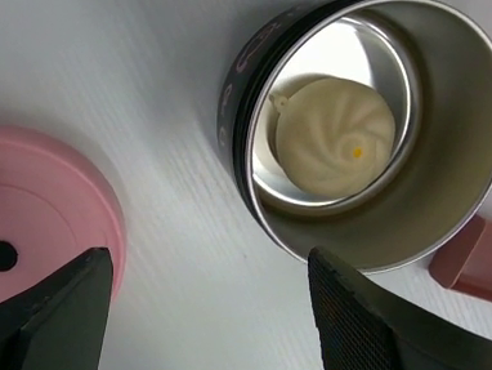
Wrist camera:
(1) Give me the depth of the pale ball at (335,125). (Unit: cm) Use a full sentence.
Solution: The range from the camera to the pale ball at (335,125) is 22.9 centimetres.
(2) Set the gripper width for the pale ball at (335,125): how wide is it (cm)? Use a full sentence.
Solution: The true width of the pale ball at (335,125) is 5.8 centimetres.
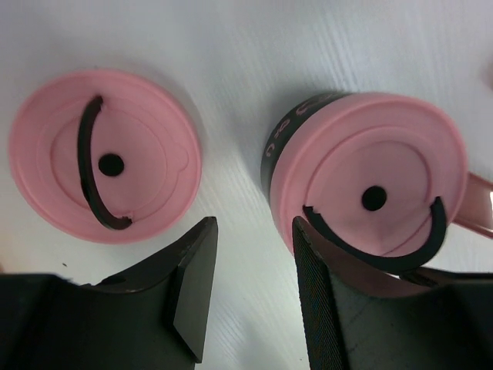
(3) Give me the depth of the lidded tin at (362,154). (Unit: cm) Use a full sentence.
Solution: The range from the camera to the lidded tin at (362,154) is 16.8 centimetres.
(4) Set the gripper width for the loose lid at (146,166): how wide is it (cm)? Use a full sentence.
Solution: The true width of the loose lid at (146,166) is 12.0 centimetres.
